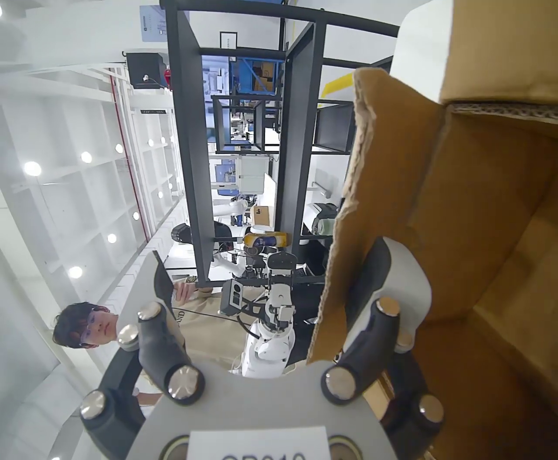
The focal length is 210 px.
Depth estimate for the point at (502,253), please. In cm, please. Reply in plain English.
It's about 20 centimetres away.
the point at (148,62) further than 100 centimetres from cam
yes
What distance separates the point at (438,339) from the camera? In cm, please. Reply in plain English.
Approximately 23 centimetres.
Next: the point at (329,170) or the point at (437,305), which is closer to the camera? Reply in plain English.
The point at (437,305), by the look of it.
What's the 3D distance the point at (334,177) to the point at (438,339)? In cm, please. Reply in plain English.
Straight line: 189 centimetres.
How far would I have to move to get from the point at (470,277) to the point at (437,305) in a straight line? In cm, please. Reply in plain English.
Straight line: 5 centimetres.
please estimate depth for the point at (470,277)
In cm, please. Reply in plain English.
Estimated at 21 centimetres.
I want to know how far the point at (334,177) is from the camera. In cm, please. Reply in plain English.
It's 198 centimetres away.
